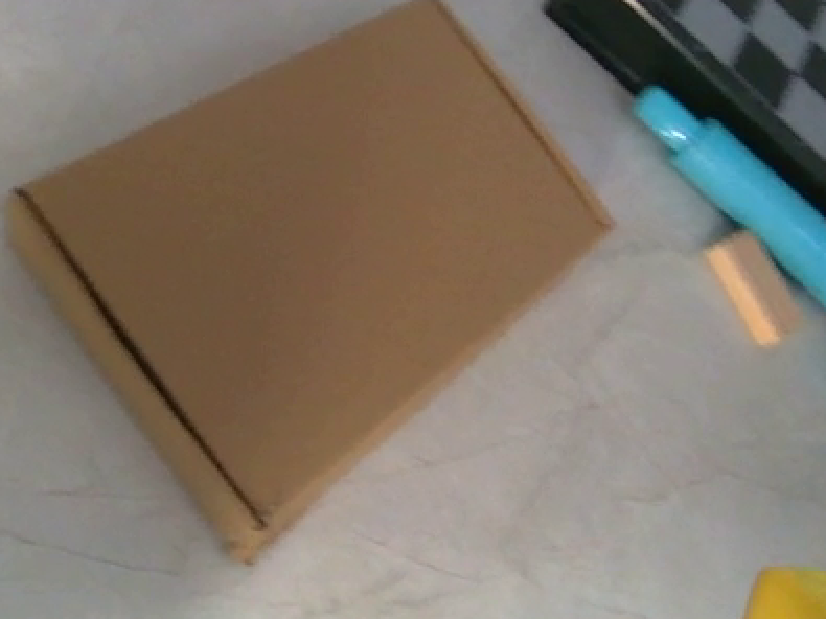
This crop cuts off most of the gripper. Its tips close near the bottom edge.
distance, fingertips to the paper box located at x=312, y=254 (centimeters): 22.1
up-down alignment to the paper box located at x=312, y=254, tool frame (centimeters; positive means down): 4.5
